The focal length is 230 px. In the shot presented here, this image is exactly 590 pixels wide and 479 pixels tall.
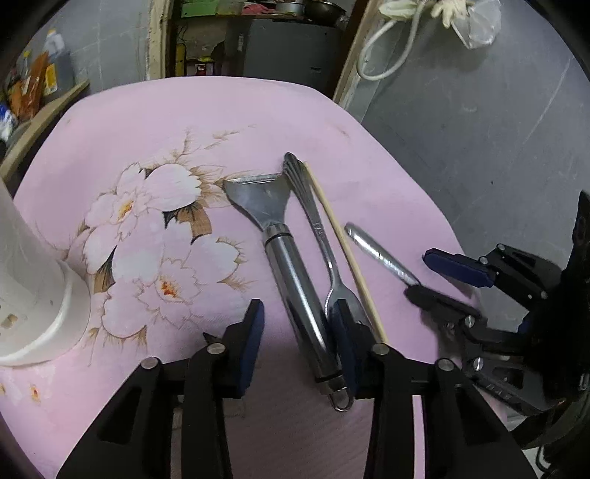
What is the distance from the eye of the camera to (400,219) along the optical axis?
182 millimetres

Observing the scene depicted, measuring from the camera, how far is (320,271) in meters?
0.141

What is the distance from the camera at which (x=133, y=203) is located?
13.1cm

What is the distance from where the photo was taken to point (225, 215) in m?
0.148

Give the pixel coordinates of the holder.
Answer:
(37, 295)

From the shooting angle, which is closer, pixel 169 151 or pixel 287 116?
pixel 169 151

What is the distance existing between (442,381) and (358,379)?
0.030 m

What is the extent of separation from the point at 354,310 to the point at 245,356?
76mm

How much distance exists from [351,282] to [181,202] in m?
0.128

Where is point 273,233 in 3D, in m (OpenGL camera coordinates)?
(-0.015, 0.009, -0.139)

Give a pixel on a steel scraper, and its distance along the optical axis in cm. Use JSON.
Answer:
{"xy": [295, 280], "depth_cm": 12.5}

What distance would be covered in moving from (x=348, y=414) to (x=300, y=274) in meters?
0.086

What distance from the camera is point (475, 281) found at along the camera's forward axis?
13.1 centimetres

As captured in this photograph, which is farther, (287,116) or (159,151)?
(287,116)

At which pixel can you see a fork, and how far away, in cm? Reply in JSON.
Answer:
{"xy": [325, 240], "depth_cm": 15.2}

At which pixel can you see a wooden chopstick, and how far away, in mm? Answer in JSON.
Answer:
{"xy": [351, 257], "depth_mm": 149}

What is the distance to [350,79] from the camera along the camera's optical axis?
69.5 cm

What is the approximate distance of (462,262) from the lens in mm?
135

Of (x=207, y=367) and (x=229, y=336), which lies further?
(x=229, y=336)

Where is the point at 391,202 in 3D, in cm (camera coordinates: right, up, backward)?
(8.6, 4.2, -19.1)

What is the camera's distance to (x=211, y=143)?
18.2 centimetres
